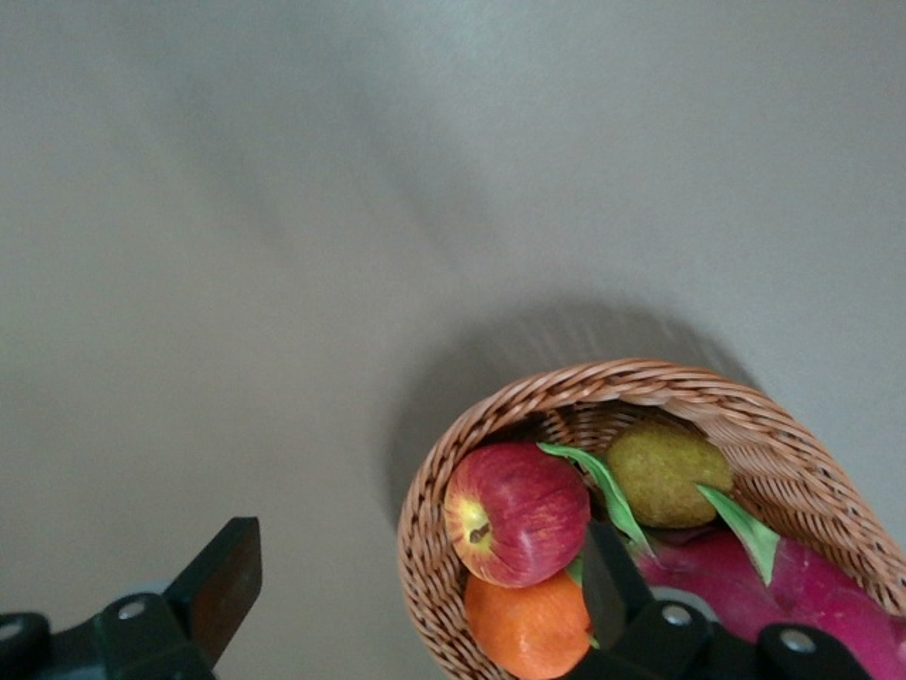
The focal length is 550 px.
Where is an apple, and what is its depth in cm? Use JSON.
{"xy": [517, 506], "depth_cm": 25.4}
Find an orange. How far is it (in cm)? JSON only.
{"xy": [530, 629], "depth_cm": 28.6}
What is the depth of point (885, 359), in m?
0.309
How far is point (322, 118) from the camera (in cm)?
32.3
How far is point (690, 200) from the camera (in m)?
0.305
